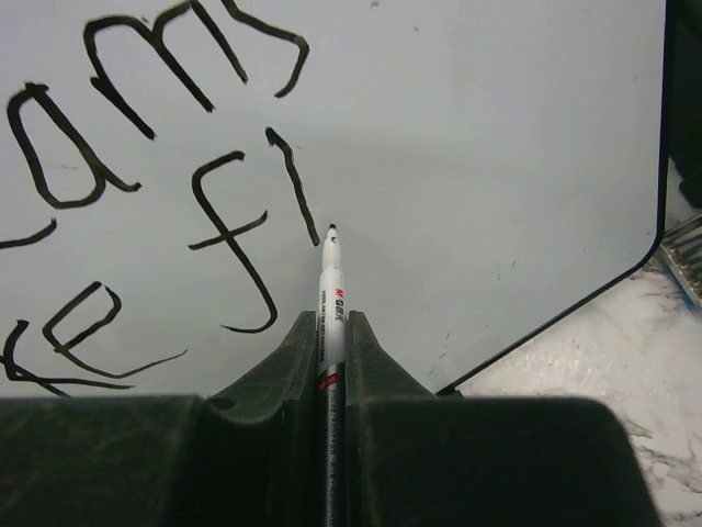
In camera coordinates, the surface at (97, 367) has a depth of 7 in.
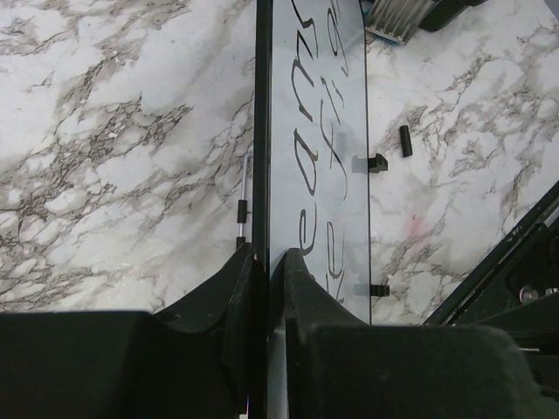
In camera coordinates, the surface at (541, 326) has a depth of 8 in.
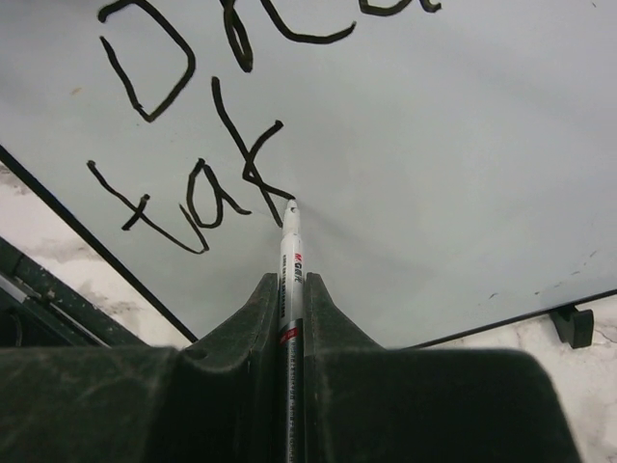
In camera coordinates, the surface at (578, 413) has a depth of 11 in.
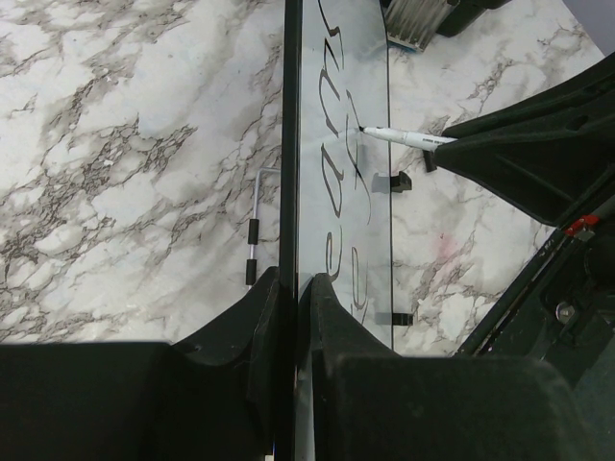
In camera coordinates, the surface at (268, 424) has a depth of 4 in.
